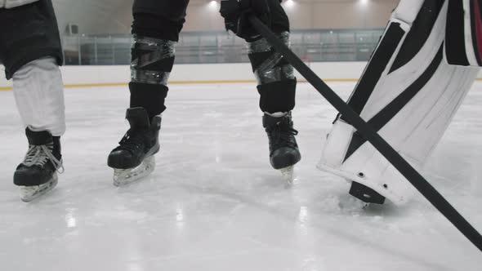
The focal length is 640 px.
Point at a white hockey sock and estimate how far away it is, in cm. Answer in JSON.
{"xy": [41, 96], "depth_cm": 200.1}
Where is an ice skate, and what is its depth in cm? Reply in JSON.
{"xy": [136, 148], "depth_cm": 207.6}
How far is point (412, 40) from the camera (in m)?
1.716
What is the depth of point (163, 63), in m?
2.189
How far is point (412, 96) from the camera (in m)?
1.748
